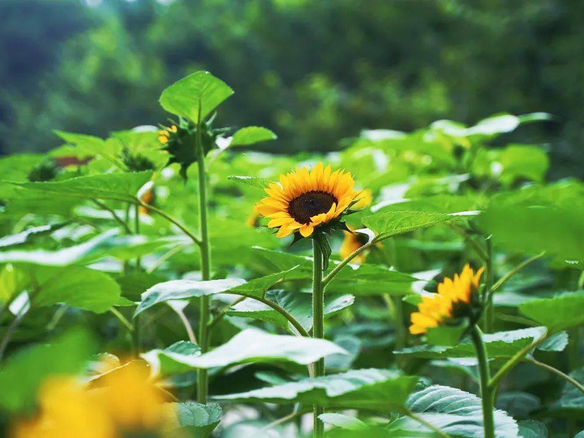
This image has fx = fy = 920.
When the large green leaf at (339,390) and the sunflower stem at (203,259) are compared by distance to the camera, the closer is the large green leaf.
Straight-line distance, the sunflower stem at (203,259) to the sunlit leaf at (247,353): 0.48 m.
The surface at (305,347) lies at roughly 0.99 m from the camera.
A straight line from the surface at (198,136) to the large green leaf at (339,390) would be 0.56 m long.
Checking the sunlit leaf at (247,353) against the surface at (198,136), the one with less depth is the sunlit leaf at (247,353).
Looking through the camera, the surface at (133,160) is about 1.69 m away.
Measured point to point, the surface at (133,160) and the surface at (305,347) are 0.81 m apart.
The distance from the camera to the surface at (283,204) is 1.32 m.
